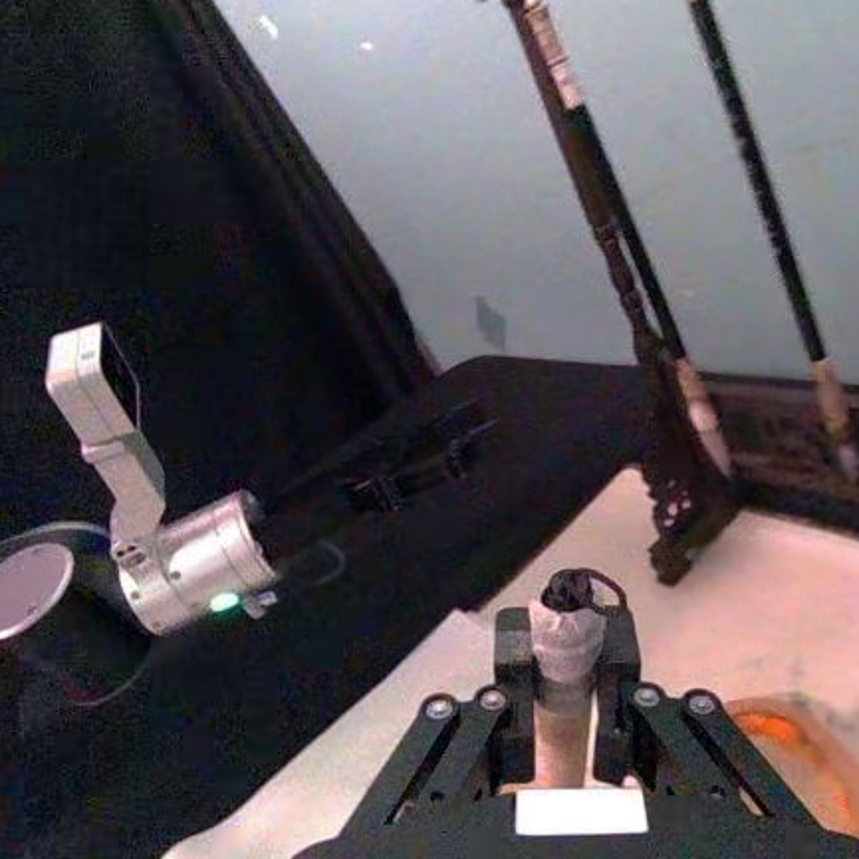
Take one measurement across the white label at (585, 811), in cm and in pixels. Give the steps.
Real size ≈ 1.6 cm
Opposite edges: (516, 813), (645, 810)
Size in the image = √((645 − 516)² + (813 − 810)²) = 129 px
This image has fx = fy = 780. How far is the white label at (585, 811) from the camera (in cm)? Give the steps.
Depth = focal length × real size / size in the image = 780 × 1.6 / 129 = 9.7 cm
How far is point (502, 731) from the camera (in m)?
0.13
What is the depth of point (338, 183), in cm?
101.1
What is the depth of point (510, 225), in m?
0.78
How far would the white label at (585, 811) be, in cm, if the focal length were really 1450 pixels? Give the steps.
Depth = focal length × real size / size in the image = 1450 × 1.6 / 129 = 18.0 cm
